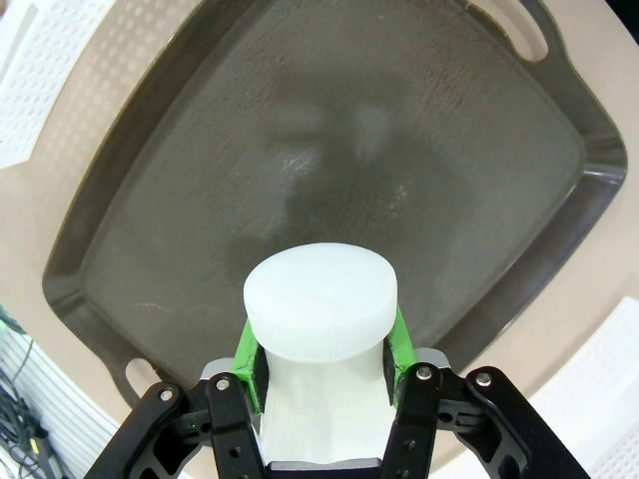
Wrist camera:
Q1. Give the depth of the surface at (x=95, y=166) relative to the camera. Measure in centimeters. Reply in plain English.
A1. The estimated depth of the surface at (x=95, y=166) from the camera is 20.2 cm.

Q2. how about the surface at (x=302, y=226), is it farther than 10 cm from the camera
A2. Yes

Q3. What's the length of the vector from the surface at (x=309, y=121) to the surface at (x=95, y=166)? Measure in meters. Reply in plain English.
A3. The estimated distance from the surface at (x=95, y=166) to the surface at (x=309, y=121) is 0.143 m.

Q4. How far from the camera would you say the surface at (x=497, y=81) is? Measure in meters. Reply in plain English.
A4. From where the picture was taken, the surface at (x=497, y=81) is about 0.199 m away.

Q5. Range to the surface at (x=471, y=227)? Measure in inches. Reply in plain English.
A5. The camera sees the surface at (x=471, y=227) at a depth of 8.9 in.

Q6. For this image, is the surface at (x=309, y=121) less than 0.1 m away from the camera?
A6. No

